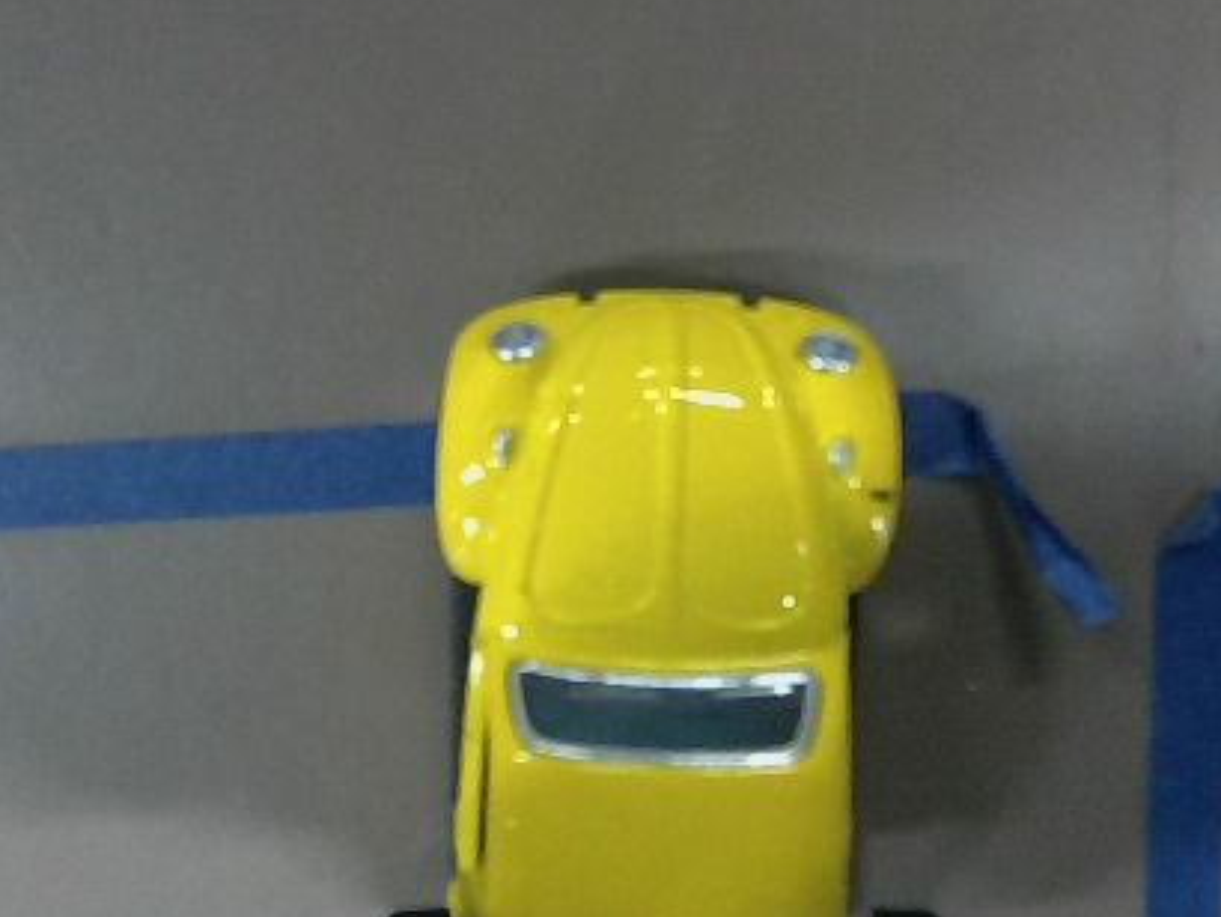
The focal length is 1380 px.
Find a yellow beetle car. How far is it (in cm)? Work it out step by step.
Location: (668, 468)
Opposite edges: (462, 730), (846, 750)
Size in the image = √((846 - 462)² + (750 - 730)²) = 385 px
Actual size ≈ 3.9 cm
Distance = focal length · actual size / size in the image = 1380 · 3.9 / 385 = 14.0 cm
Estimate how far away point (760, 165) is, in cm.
15.4
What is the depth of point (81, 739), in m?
0.17
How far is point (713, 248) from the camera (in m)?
0.16
